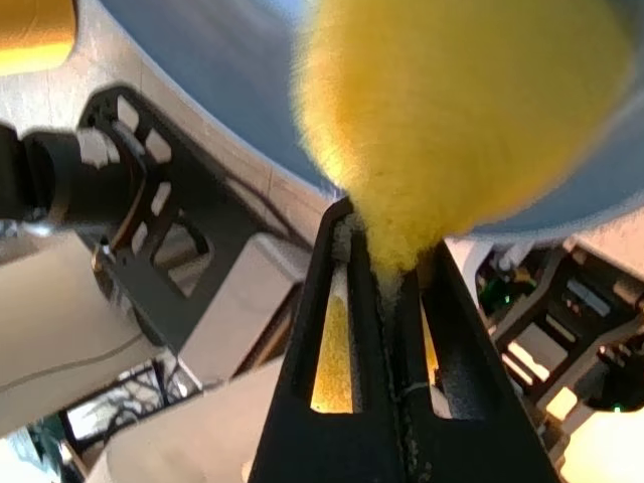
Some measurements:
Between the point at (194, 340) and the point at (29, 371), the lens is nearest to the point at (194, 340).
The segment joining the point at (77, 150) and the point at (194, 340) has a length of 17.6 centimetres.
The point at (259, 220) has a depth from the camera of 49.6 centimetres.
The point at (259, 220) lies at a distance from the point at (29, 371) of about 126.4 centimetres.
